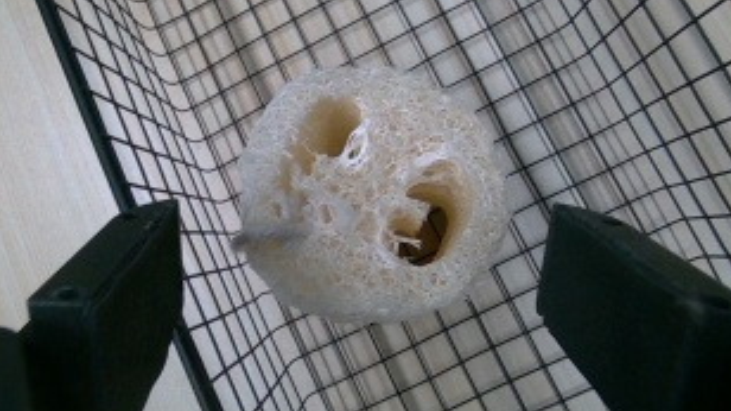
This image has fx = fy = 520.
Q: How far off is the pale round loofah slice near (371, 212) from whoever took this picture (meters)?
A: 0.112m
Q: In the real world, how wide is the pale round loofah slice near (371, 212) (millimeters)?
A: 57mm
